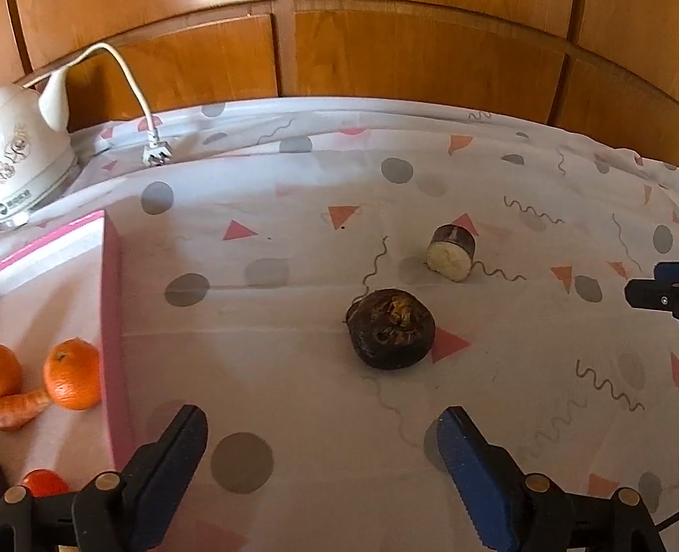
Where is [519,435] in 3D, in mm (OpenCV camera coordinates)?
(100, 83, 159)

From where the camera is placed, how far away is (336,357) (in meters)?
0.190

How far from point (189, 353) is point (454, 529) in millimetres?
170

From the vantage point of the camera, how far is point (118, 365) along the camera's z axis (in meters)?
0.167

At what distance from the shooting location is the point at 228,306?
211 millimetres

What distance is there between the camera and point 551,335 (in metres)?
0.208

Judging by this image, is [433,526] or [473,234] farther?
[473,234]

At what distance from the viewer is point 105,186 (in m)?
0.273

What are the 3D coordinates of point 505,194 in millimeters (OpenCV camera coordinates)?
(167, -85, 322)

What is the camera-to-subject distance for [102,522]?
0.151ft

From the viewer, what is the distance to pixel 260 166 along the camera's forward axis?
303 mm

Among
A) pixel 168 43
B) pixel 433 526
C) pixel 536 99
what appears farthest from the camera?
pixel 536 99

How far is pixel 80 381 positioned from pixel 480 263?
27.2cm

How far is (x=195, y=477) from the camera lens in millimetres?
137

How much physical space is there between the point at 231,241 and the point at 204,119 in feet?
0.778

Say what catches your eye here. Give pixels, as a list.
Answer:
- kettle (12, 166)

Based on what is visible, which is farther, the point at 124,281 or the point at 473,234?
the point at 473,234

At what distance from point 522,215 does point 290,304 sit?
236 millimetres
